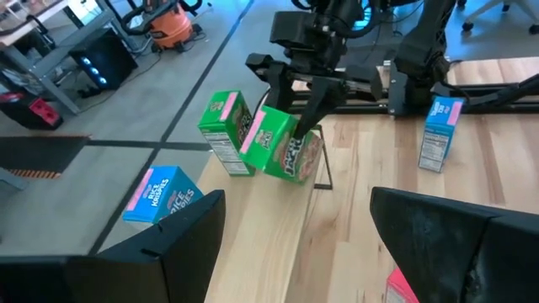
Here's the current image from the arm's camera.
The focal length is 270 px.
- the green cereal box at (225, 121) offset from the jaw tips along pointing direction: 25.3 centimetres.
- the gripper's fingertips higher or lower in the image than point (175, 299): Higher.
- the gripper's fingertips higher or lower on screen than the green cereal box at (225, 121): Lower.
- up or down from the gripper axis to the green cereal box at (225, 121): Down.
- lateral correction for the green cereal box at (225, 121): Left.
